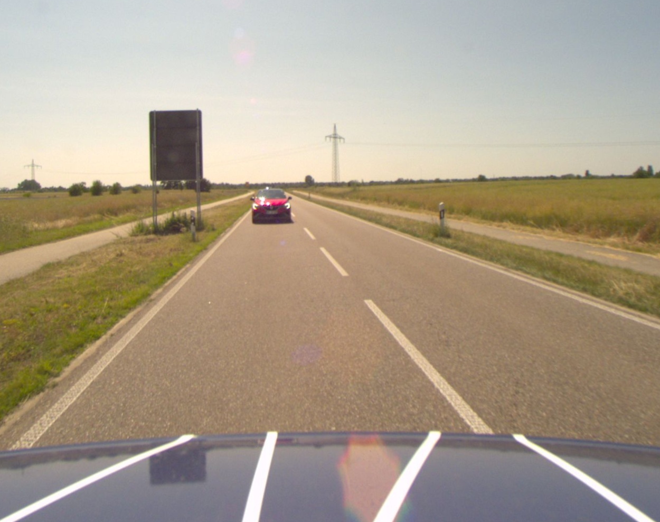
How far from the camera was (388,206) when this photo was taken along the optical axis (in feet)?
142

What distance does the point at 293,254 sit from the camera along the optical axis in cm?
1231

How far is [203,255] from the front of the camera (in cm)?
1235

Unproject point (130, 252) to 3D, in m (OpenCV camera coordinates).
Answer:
(-5.60, -0.21, 12.90)

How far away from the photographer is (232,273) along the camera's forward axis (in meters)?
9.58

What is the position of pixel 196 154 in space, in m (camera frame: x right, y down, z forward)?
(-5.79, -4.55, 19.68)

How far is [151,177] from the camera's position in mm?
19583

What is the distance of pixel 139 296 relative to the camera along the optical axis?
25.0 ft

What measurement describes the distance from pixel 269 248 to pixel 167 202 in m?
35.1

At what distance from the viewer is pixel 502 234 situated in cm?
2037

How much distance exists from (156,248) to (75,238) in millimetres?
7964

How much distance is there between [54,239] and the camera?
1789 cm

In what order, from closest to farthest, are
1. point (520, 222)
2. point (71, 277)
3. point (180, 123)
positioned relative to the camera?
point (71, 277) → point (180, 123) → point (520, 222)

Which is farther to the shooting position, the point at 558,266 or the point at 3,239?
the point at 3,239

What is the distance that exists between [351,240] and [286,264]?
5.21 meters

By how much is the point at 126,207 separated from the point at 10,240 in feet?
56.4

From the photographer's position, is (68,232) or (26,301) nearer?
(26,301)

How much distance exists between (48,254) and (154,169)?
6.12 m

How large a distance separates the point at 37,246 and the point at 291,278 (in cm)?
1227

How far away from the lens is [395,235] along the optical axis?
55.3 ft

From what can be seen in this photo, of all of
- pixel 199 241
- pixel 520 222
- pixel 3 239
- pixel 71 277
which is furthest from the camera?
pixel 520 222

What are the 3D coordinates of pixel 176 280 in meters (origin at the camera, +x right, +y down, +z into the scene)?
(-2.95, 0.37, 8.96)

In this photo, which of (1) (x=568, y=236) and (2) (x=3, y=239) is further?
(1) (x=568, y=236)
